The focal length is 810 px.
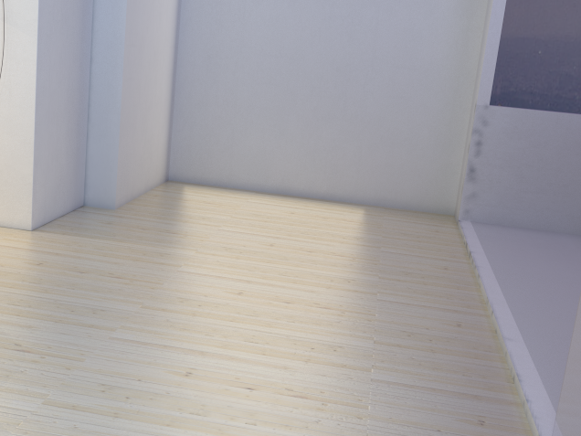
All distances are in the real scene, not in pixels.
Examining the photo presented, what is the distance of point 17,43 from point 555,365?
2782mm

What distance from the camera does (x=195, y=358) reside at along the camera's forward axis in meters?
2.65

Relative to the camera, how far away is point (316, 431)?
2.24 metres

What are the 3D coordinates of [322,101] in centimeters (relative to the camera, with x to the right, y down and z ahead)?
(21, -80, 560)

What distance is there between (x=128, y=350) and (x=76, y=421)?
0.54 metres

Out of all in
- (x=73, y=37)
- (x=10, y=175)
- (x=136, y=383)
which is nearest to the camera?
(x=136, y=383)

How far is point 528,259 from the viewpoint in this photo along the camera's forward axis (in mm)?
4426

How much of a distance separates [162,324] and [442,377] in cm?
100

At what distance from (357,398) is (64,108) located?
253 cm

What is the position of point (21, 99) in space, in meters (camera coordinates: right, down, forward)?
(-1.31, -0.58, 3.89)

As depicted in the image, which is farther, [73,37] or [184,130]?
[184,130]

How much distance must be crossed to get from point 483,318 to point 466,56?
8.24 feet

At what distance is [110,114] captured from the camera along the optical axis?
4595 millimetres

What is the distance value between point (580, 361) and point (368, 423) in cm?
60

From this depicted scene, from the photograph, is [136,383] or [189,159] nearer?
[136,383]

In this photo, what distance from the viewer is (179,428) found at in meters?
2.16

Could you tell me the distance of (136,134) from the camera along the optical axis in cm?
494

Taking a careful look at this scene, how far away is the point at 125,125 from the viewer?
15.4ft

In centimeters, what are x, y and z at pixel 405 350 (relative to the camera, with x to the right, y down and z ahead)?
(41, 48, 295)

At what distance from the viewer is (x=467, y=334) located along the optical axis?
320 centimetres

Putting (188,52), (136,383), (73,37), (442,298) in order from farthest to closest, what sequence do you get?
(188,52), (73,37), (442,298), (136,383)

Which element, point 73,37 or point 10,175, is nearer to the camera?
point 10,175

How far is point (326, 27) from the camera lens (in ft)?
18.1
